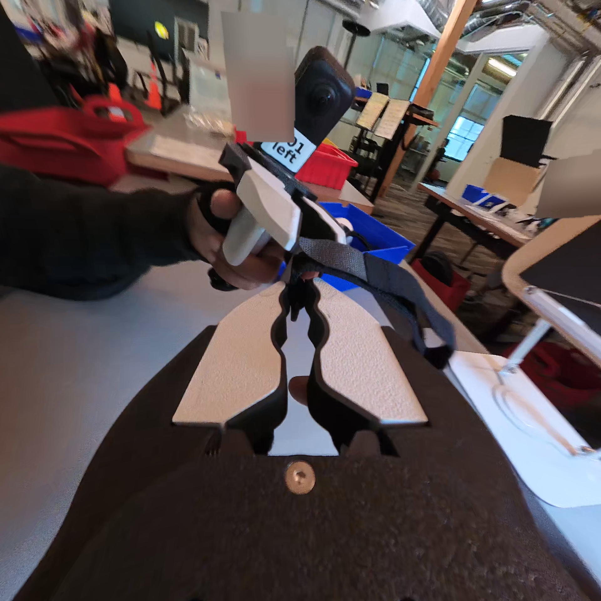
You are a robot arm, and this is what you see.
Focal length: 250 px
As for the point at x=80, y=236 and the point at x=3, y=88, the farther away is the point at x=3, y=88.
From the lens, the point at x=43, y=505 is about 183 mm away.
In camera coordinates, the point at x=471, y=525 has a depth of 43 mm.
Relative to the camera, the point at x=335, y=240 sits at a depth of 139 mm.
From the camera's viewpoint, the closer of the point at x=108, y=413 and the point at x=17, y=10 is the point at x=108, y=413.
